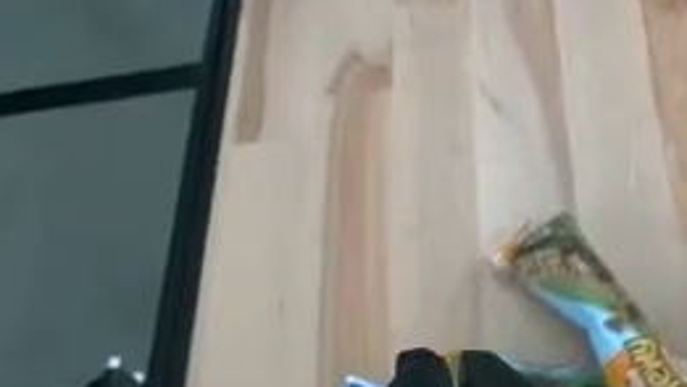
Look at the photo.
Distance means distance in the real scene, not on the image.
(1) Please estimate how far the point at (330, 106) lies from the point at (335, 103).
Solution: Roughly 3 millimetres in a straight line.
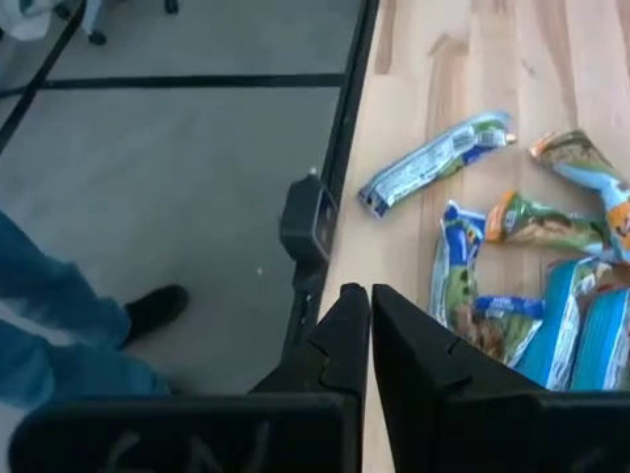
(2) Please estimate how far the point at (377, 130) lies from the point at (138, 133).
Solution: Roughly 1506 millimetres in a straight line.
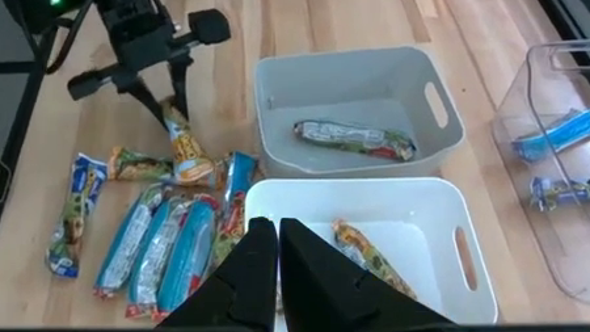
(3) Please estimate how far the point at (405, 265) lies from the point at (525, 21).
Solution: Roughly 445 millimetres in a straight line.
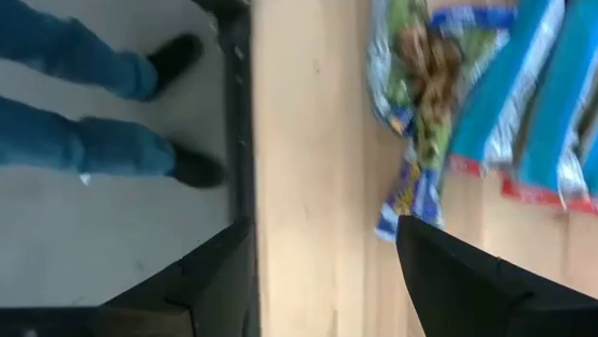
(4) Please estimate how far the point at (462, 62) lies from the point at (492, 283).
Solution: Roughly 138 millimetres in a straight line.
